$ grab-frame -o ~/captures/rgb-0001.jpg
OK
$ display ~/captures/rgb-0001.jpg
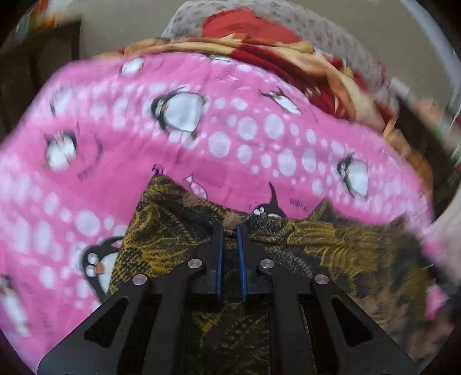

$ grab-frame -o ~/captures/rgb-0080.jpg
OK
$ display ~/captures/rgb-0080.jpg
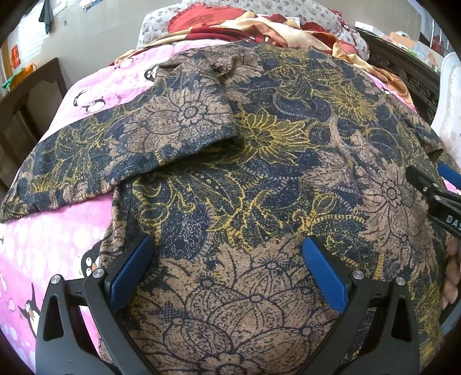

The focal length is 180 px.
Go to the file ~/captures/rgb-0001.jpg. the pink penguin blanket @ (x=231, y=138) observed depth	14.4 cm.
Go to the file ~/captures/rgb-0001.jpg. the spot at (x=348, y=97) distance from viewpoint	19.4 cm.
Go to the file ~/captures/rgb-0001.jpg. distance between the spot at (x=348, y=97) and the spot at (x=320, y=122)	10.5 cm.
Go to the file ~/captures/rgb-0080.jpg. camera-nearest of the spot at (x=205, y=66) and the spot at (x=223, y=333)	The spot at (x=223, y=333).
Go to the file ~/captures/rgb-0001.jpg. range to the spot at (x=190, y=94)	14.4 cm.
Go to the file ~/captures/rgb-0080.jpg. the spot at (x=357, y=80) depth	19.4 cm.
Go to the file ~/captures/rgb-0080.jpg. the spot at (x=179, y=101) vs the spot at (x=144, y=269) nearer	The spot at (x=144, y=269).
